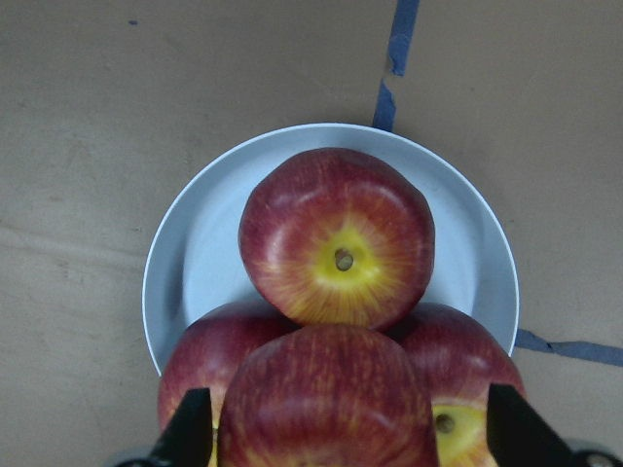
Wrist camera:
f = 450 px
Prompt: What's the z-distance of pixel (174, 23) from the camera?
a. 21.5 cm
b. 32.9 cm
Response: a

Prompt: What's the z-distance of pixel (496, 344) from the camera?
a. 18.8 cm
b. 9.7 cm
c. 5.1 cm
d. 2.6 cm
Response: a

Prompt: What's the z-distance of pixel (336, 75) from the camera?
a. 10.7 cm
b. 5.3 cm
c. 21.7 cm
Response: c

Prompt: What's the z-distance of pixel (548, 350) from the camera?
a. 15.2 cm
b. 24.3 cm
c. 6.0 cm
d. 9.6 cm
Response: b

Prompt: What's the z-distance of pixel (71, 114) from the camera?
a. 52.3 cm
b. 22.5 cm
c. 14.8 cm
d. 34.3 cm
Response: b

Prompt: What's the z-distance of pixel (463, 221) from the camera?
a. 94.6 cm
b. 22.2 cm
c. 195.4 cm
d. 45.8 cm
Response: b

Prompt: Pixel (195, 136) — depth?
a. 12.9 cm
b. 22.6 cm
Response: b

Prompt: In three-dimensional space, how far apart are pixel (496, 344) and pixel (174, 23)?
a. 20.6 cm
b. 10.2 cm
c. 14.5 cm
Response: a

